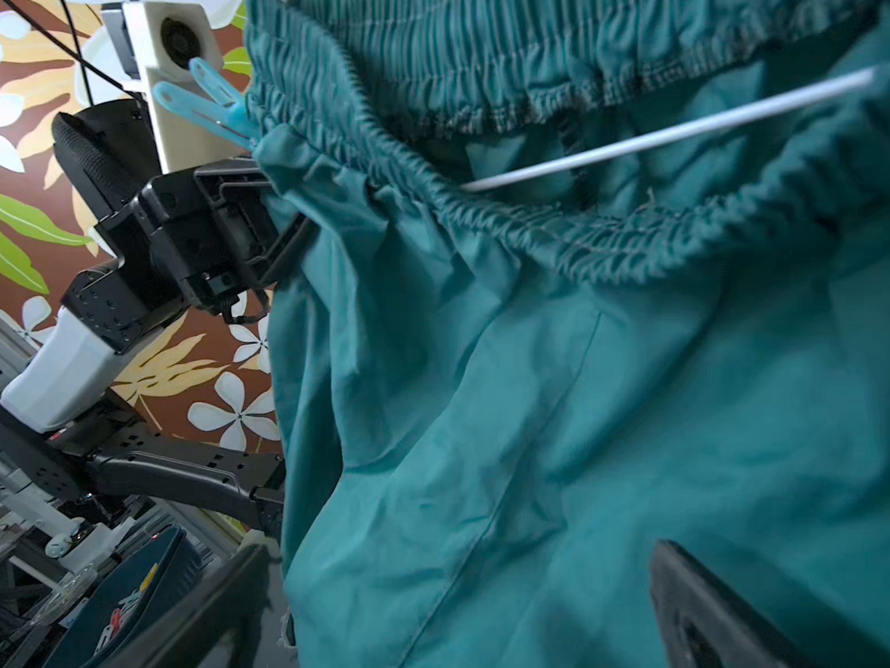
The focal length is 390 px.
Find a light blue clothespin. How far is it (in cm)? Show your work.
Location: (220, 116)
Opposite edges: (200, 126), (224, 78)
Size in pixels = sqrt((224 - 200)^2 + (126 - 78)^2) = 54 px
Actual size ≈ 2.6 cm
Depth = focal length * actual size / size in pixels = 390 * 2.6 / 54 = 18.8 cm
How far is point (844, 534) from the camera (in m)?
0.088
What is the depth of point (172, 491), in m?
0.420
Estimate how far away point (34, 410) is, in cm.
38.5
